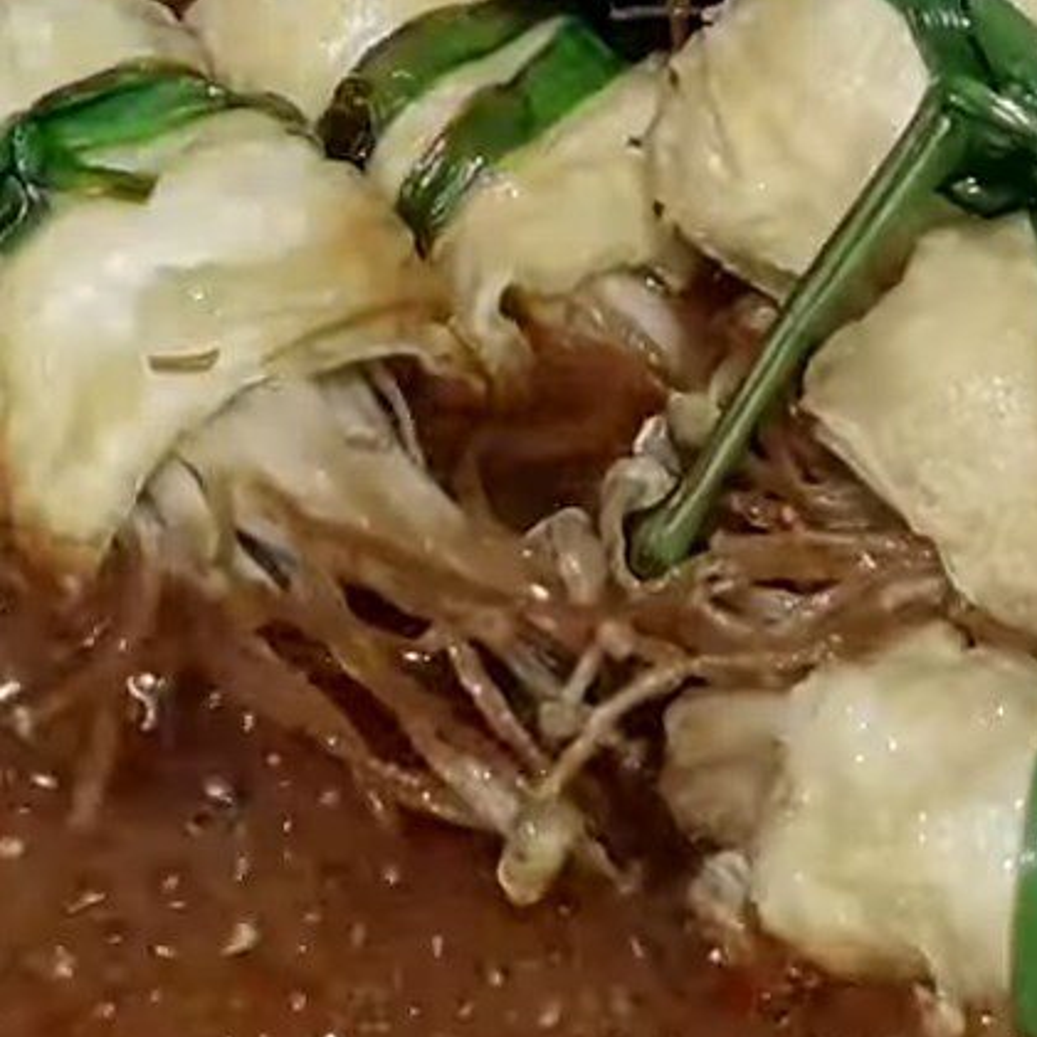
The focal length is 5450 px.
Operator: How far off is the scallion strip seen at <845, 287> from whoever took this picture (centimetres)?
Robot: 46.9
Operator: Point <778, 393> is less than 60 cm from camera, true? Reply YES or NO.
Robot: YES
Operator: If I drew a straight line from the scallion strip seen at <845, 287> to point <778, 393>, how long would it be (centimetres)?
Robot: 1.3
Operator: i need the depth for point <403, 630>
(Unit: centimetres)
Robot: 49.1
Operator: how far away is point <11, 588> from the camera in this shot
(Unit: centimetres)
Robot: 49.1
